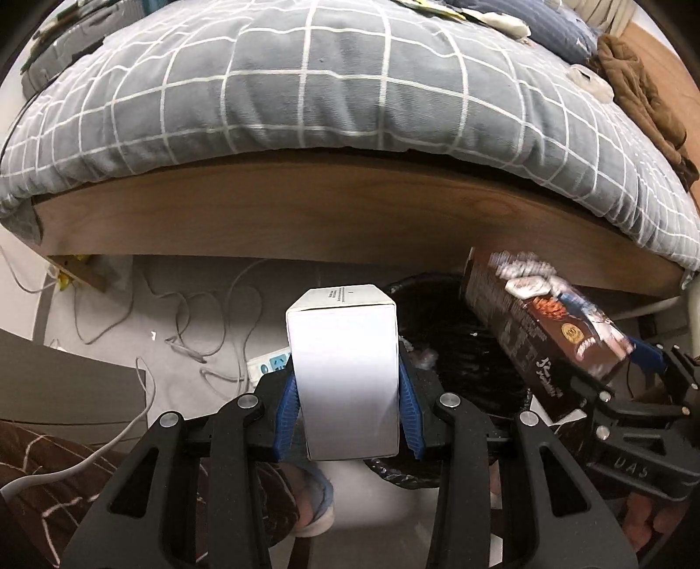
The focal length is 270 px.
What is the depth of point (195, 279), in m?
0.571
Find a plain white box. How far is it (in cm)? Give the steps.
Location: (341, 331)
Edge pixels: (296, 377), (397, 368)
Size in the image = sqrt((397 - 296)**2 + (377 - 368)**2) = 101 px
Actual size ~ 3.7 cm
Distance = focal length * actual size / size in the image = 270 * 3.7 / 101 = 9.9 cm
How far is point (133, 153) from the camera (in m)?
0.132
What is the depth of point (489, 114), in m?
0.122
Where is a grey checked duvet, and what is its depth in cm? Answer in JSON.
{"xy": [202, 79], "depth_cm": 11.0}
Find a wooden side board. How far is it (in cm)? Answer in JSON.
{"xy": [288, 204], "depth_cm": 23.3}
